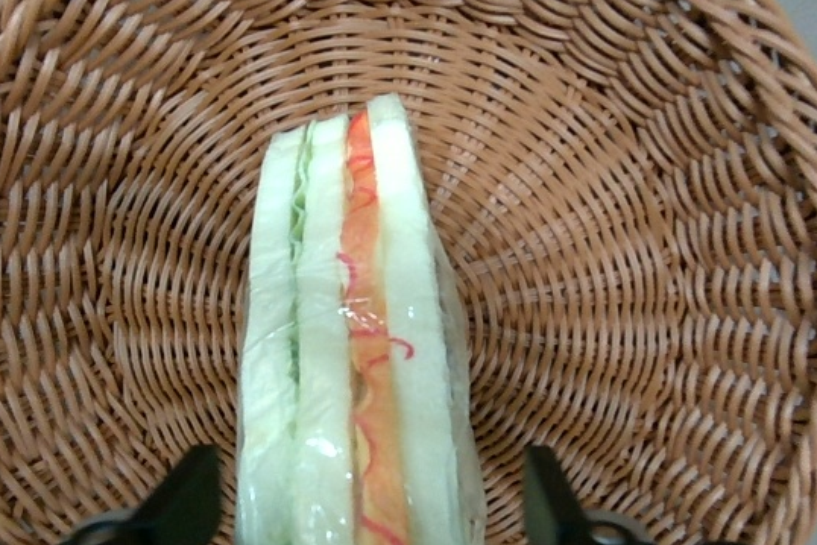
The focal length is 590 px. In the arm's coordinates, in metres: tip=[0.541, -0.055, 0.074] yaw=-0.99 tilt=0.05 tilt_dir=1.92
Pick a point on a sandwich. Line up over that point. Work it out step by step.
Sandwich: at (359, 541)
Spot straight below the gripper: (376, 462)
Gap right in the picture ~ 0.002 m
Gap up in the picture ~ 0.006 m, after correcting for the viewing angle (in raw pixels, the point is below the landing spot)
Picture right, in the arm's axes = (cos(yaw), sin(yaw)) = (cos(-0.99), sin(-0.99)) = (0.549, -0.836)
Picture up, in the arm's axes = (-sin(yaw), cos(yaw)) = (0.836, 0.549)
Move = gap right * picture right + gap up * picture up = 0.002 * (0.549, -0.836) + 0.006 * (0.836, 0.549) = (0.006, 0.002) m
New position = tip + move = (0.541, -0.055) + (0.006, 0.002) = (0.547, -0.053) m
Length of the move = sqrt(0.006**2 + 0.002**2) = 0.006 m
Lined up before the move (within 0.02 m)? 0.006 < 0.02, so yes
